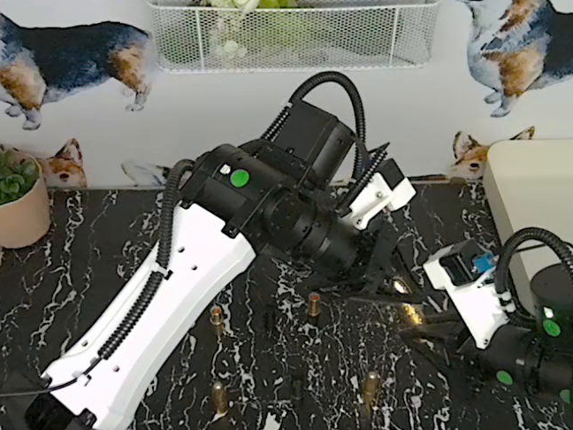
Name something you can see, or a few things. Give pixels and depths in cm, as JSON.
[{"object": "small potted green plant", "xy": [4, 190], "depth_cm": 105.2}]
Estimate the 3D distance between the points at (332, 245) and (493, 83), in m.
0.657
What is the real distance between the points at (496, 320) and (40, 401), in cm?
39.6
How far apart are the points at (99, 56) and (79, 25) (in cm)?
6.2
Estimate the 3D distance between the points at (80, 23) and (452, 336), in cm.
74.4
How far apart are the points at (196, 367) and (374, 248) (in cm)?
48.3
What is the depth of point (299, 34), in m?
0.884
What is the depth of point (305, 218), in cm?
59.5
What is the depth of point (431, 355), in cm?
66.2
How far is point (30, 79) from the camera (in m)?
1.087
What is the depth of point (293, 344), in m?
1.029
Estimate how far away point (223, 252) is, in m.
0.504
